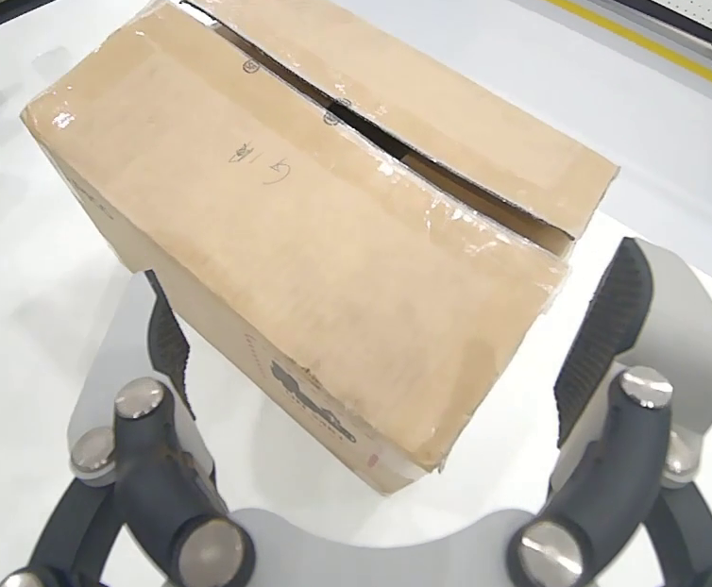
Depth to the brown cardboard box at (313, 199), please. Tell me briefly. The camera is 24.1 cm from the brown cardboard box at (313, 199).
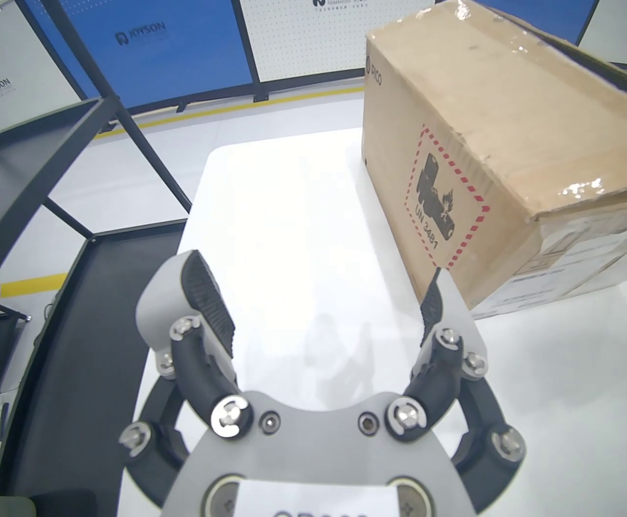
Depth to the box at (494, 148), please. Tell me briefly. The camera is 12.5 cm from the box at (494, 148).
